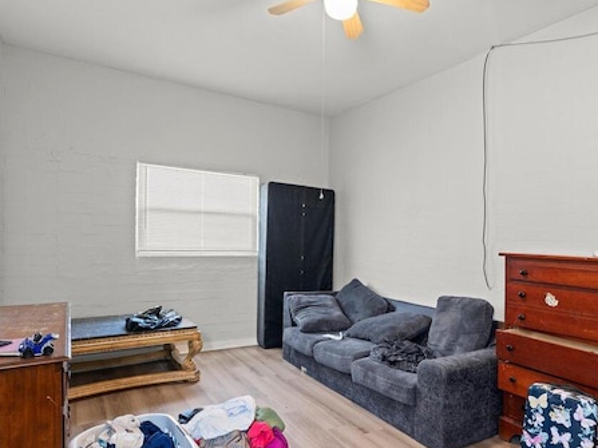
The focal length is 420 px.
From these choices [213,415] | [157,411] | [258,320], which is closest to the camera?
[213,415]

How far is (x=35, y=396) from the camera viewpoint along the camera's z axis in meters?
1.44

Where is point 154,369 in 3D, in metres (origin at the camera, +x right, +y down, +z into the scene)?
(-1.36, 1.39, 4.21)

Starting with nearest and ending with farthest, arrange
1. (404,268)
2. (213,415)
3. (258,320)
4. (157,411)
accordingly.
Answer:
(213,415)
(157,411)
(404,268)
(258,320)

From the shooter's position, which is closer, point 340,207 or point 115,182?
point 115,182

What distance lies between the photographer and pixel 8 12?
3381mm

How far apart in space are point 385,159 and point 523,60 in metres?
1.81

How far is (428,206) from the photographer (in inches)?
157

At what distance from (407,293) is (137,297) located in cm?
277

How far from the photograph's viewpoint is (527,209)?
3046 millimetres

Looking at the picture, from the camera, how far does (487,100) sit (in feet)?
11.1

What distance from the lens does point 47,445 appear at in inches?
56.8

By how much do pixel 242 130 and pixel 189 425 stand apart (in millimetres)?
3565

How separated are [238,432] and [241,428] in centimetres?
3

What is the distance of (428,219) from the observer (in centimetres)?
399

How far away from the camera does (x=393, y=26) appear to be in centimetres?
311

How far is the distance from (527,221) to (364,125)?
2465 millimetres

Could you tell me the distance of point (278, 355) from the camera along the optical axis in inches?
184

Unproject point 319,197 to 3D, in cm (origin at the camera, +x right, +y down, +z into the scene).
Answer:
(27, -34, 523)

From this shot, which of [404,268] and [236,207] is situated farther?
[236,207]

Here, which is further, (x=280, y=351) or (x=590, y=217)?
(x=280, y=351)

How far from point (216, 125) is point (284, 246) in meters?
1.61

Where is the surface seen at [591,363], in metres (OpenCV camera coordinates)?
(1.59, 0.75, 2.13)
